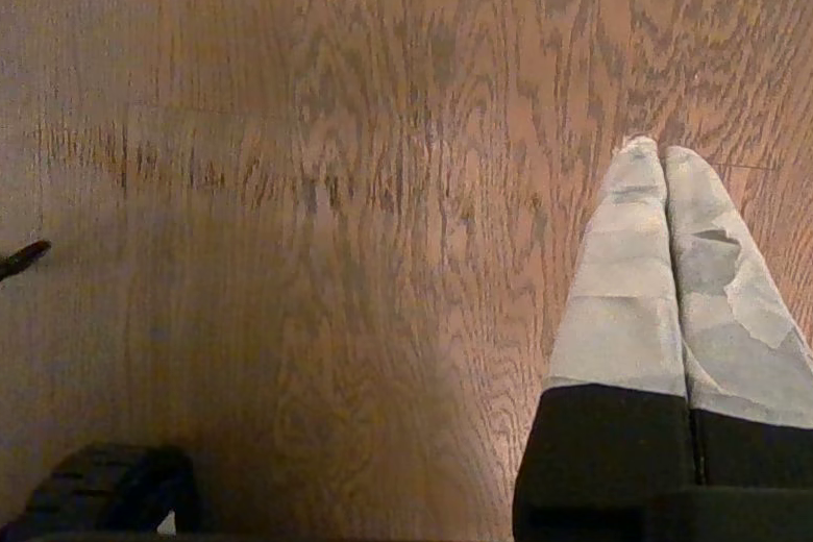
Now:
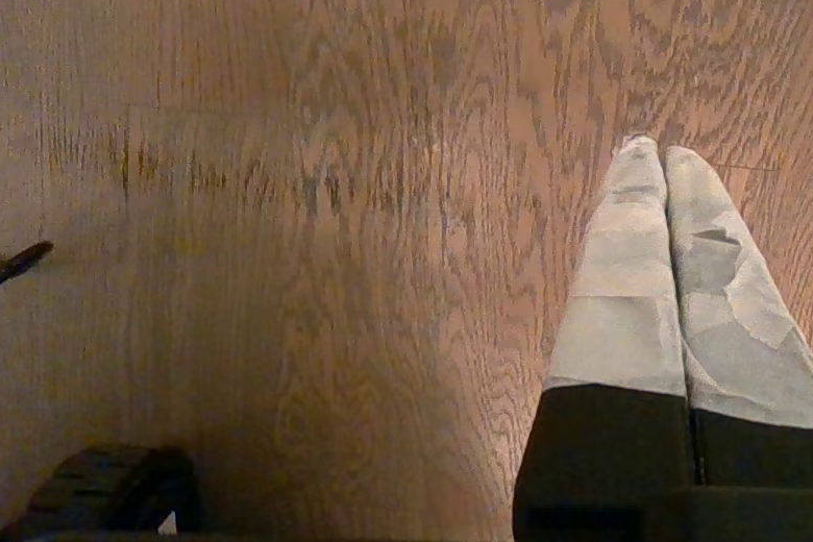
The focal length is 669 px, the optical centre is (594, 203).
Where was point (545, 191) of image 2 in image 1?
[545, 189]
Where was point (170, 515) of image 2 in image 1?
[169, 515]
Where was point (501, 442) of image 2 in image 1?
[501, 441]
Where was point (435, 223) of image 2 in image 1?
[434, 222]
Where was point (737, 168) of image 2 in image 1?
[737, 167]
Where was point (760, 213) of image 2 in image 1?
[760, 212]
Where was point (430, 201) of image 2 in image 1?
[430, 200]
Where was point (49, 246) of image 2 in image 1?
[47, 245]
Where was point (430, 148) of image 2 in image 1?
[430, 147]
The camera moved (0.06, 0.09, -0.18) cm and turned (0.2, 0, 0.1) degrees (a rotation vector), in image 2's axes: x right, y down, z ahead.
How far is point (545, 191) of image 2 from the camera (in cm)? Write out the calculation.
Match in image 1: (545, 189)
Lens distortion: small
With the camera's turn undone = (545, 189) rotated by (-0.2, 0, -0.1) degrees = (545, 191)
Parallax in x = 545 - 545 = 0 px, too small to triangulate
Estimated depth ~ 55.3 cm
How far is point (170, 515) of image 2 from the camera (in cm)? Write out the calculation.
Match in image 1: (169, 515)
Lens distortion: small
With the camera's turn undone = (169, 515) rotated by (-0.2, 0, -0.1) degrees = (169, 519)
Parallax in y = 519 - 515 = 4 px, too small to triangulate
Estimated depth ~ 53.2 cm
